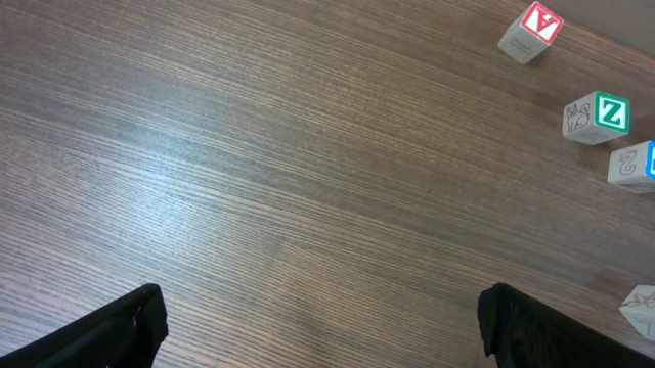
Prompt: What's the camera's distance to the spot at [270, 132]?
Response: Roughly 25.4 centimeters.

Prompt: From where this photo was taken, how far away is the spot at [469, 329]?
Response: Around 24.1 centimeters.

Prompt: Which one is less deep in the scene, the spot at [123, 327] or the spot at [310, 245]?
Response: The spot at [123, 327] is closer to the camera.

